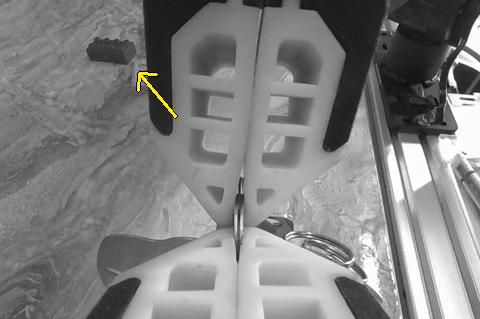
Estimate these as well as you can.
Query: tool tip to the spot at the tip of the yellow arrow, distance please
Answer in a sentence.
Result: The spot at the tip of the yellow arrow is 36cm away.
